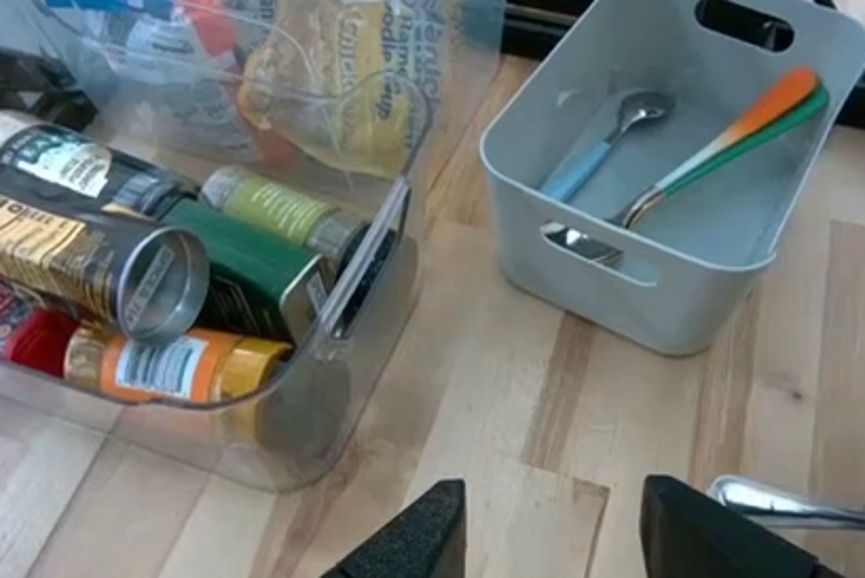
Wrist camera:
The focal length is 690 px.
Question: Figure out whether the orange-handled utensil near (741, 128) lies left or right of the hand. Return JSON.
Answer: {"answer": "right"}

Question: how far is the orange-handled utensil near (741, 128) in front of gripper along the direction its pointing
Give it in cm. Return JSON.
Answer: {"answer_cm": 30.8}

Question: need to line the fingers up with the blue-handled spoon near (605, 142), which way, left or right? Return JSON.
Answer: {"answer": "right"}

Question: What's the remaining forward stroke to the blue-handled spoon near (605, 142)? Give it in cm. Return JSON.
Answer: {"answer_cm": 33.1}

